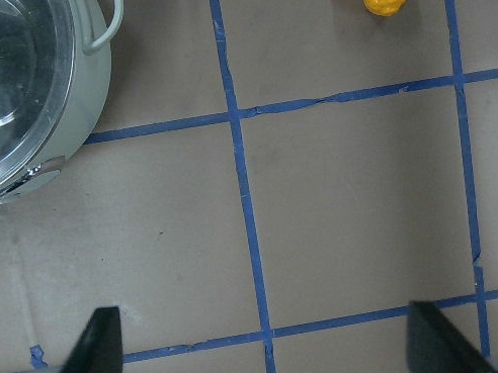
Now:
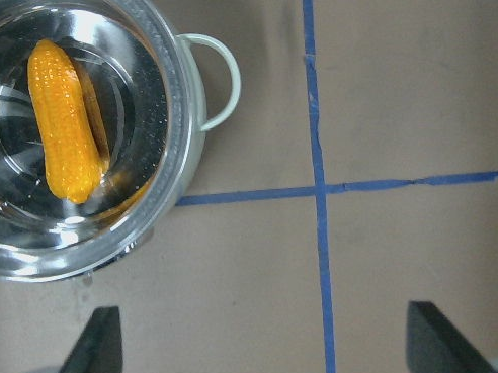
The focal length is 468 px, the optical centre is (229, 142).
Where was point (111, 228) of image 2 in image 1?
[10, 153]
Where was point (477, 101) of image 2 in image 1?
[376, 17]
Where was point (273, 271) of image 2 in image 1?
[196, 198]
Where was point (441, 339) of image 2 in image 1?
on the gripper
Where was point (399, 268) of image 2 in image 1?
[316, 184]
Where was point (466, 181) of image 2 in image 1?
[372, 95]
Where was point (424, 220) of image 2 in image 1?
[336, 136]
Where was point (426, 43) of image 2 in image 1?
out of view
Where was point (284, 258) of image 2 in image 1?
[205, 184]
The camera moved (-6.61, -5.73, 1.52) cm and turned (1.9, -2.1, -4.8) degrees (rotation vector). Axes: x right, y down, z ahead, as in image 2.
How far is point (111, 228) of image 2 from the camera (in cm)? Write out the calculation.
Match in image 1: (10, 153)
Lens distortion: small
With the camera's turn undone = (10, 153) rotated by (-1.9, 2.1, 4.8) degrees = (30, 151)
Disparity in x = 30 − 111 = -81 px
Pixels from centre = 30 − 229 = -199 px
Depth = (focal length × move right − pixels from centre × move ahead) ÷ disparity = (468 × (-6.61) − (-199) × 1.52) ÷ (-81) = (-3093.48 − (-302.48)) ÷ (-81) = -2791 ÷ (-81) = 34.5 cm
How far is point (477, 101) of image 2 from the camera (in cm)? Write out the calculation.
Match in image 1: (376, 17)
Lens distortion: small
With the camera's turn undone = (376, 17) rotated by (-1.9, 2.1, 4.8) degrees = (403, 45)
Disparity in x = 403 − 477 = -74 px
Pixels from centre = 403 − 229 = 174 px
Depth = (focal length × move right − pixels from centre × move ahead) ÷ disparity = (468 × (-6.61) − 174 × 1.52) ÷ (-74) = (-3093.48 − 264.48) ÷ (-74) = -3357.96 ÷ (-74) = 45.4 cm
